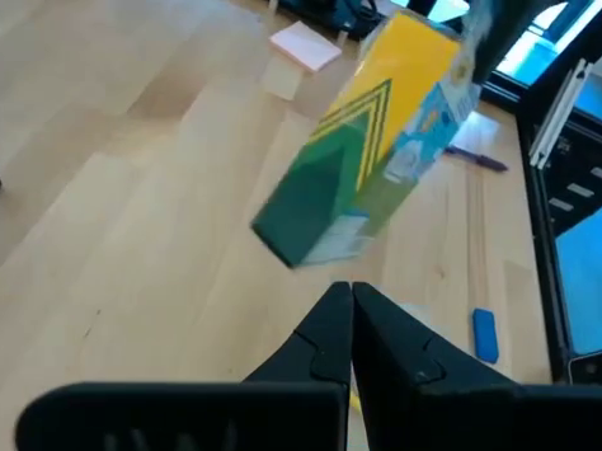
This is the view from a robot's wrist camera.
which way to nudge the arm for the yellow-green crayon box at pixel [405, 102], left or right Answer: right
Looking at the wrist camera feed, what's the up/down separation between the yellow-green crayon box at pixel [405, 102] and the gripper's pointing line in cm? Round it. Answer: 5 centimeters up
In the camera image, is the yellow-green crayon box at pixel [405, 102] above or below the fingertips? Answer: above
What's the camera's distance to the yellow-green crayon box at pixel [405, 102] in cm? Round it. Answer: 14 centimeters
